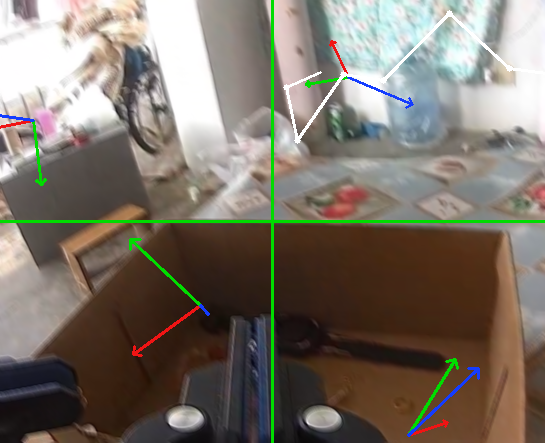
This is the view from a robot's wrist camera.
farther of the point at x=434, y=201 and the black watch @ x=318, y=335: The point at x=434, y=201
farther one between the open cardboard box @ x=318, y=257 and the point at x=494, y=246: The open cardboard box @ x=318, y=257
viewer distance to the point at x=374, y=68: 206.3 centimeters
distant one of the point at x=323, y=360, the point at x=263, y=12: The point at x=263, y=12
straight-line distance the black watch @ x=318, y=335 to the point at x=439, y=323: 10.7 centimeters
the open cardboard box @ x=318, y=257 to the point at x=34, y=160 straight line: 146.1 centimeters
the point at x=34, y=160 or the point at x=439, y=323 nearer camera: The point at x=439, y=323
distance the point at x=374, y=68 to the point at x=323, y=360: 197.7 centimeters
